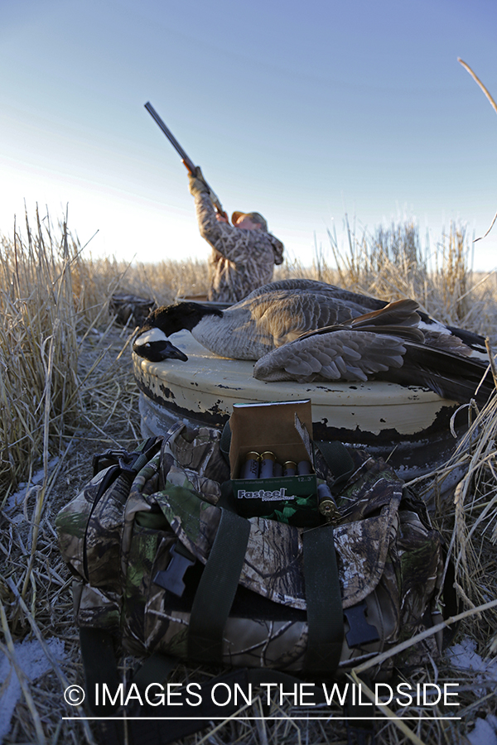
What's the camera's distance to the camouflage blind bag?
about 50.2 cm
How much distance separates the camera from the spot at pixel x=379, y=341?
about 73.8 cm
Depth reading at the bag strap at x=218, y=588?
about 48.0 cm
What's nearer the camera in this picture, the spot at pixel x=467, y=633 or the spot at pixel x=349, y=349?
the spot at pixel x=467, y=633
What's the distance from my viewpoint to the spot at pixel x=151, y=532?
about 51.1 cm
What's the as-the-crow-flies distance from the camouflage blind bag at x=252, y=565 to the spot at pixel x=467, y=633?
about 29.4 cm
What is the true 3D distance from the bag strap at x=218, y=588 to the spot at pixel x=379, y=341?
about 44.8 cm
